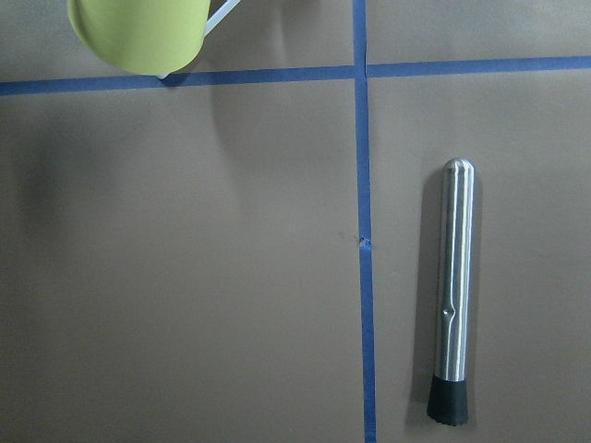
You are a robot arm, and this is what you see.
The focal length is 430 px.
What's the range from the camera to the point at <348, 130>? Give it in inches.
Roughly 13.2in.
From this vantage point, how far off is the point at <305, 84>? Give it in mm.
The depth is 332mm.
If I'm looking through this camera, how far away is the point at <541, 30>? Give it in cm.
32.8cm or so.
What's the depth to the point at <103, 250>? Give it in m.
That's 0.345m.
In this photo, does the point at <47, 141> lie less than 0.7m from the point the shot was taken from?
yes
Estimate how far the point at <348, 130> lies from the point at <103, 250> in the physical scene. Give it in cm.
approx 21.7cm
